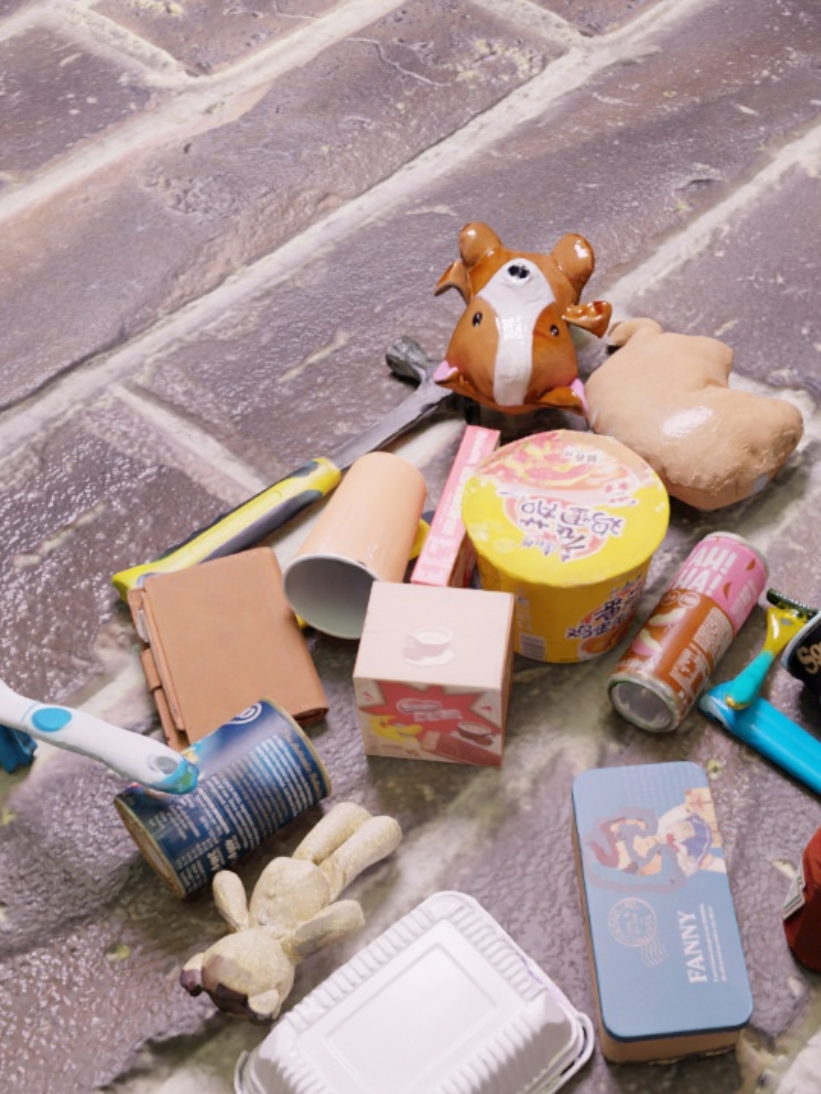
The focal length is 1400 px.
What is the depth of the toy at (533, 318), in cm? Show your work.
Opposite edges: (483, 222), (484, 406)
Actual span ≈ 14.4 cm
Apparent span = √((484 - 483)² + (406 - 222)²) = 184 px
Distance from the camera = focal length · actual span / apparent span = 1400 · 14.4 / 184 = 109.6 cm
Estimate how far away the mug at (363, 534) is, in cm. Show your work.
Opposite edges: (413, 466), (309, 626)
Actual span ≈ 13.3 cm
Apparent span = √((413 - 309)² + (626 - 466)²) = 191 px
Distance from the camera = focal length · actual span / apparent span = 1400 · 13.3 / 191 = 97.5 cm
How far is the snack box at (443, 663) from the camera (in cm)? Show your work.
Opposite edges: (432, 586), (432, 761)
Actual span ≈ 11.4 cm
Apparent span = 761 - 586 = 175 px
Distance from the camera = focal length · actual span / apparent span = 1400 · 11.4 / 175 = 91.2 cm
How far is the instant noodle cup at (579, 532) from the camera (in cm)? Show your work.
Opposite edges: (566, 429), (566, 663)
Actual span ≈ 16.1 cm
Apparent span = 663 - 429 = 234 px
Distance from the camera = focal length · actual span / apparent span = 1400 · 16.1 / 234 = 96.3 cm
